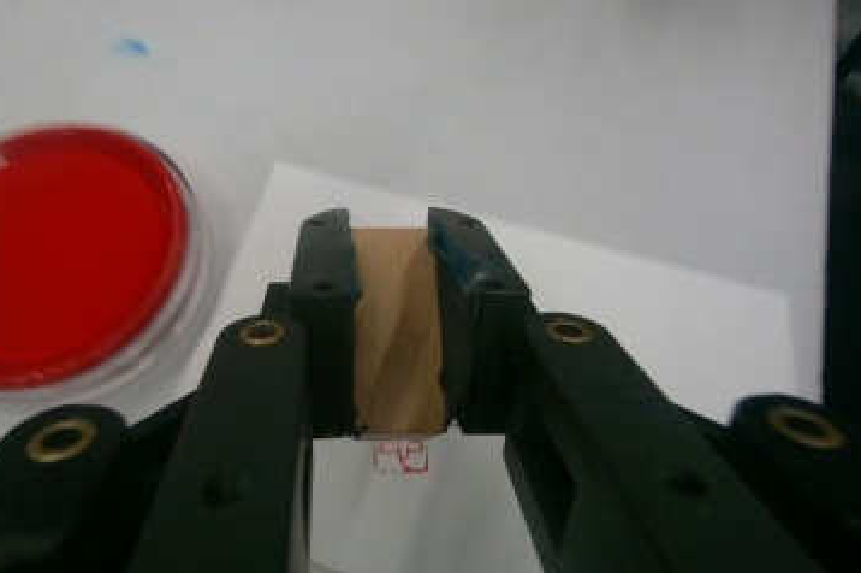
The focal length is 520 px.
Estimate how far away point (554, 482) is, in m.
0.072
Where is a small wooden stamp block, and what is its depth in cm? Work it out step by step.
Location: (398, 331)
Edges: (397, 229), (400, 436)
Span in pixels = √((400 − 397)² + (436 − 229)²) = 207 px
Physical span ≈ 3.9 cm
Distance = focal length × physical span ÷ span in pixels = 520 × 3.9 ÷ 207 = 9.8 cm
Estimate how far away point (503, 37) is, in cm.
17.9
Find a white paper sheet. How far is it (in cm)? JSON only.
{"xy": [621, 299], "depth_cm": 14.2}
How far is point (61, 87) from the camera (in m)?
0.173
